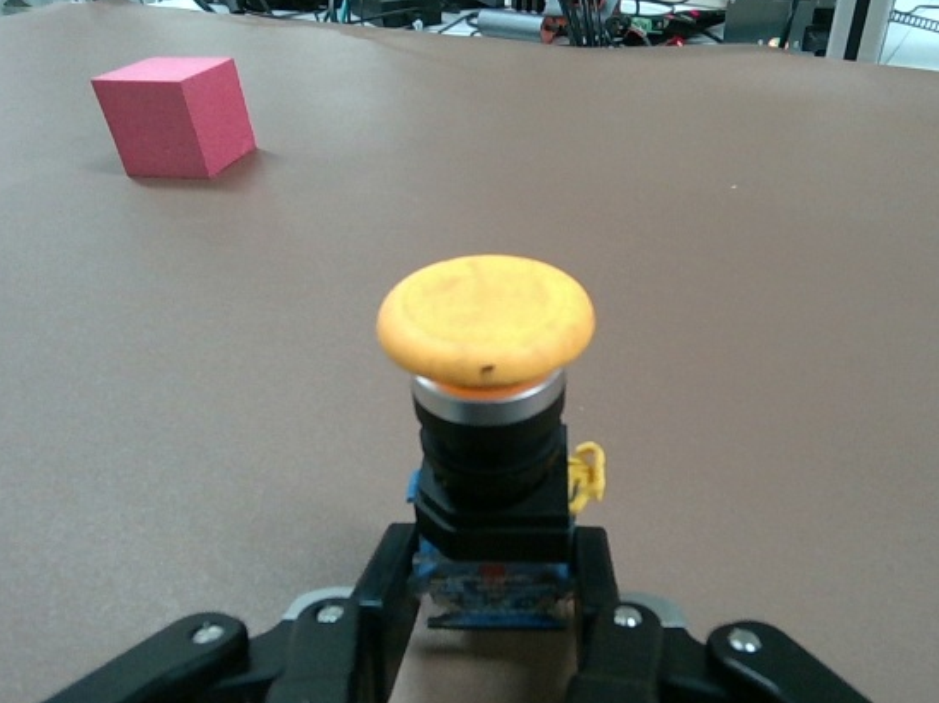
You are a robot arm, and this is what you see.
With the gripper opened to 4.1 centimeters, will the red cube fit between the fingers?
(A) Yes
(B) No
(B)
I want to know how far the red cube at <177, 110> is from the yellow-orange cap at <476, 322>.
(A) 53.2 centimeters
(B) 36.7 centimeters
(B)
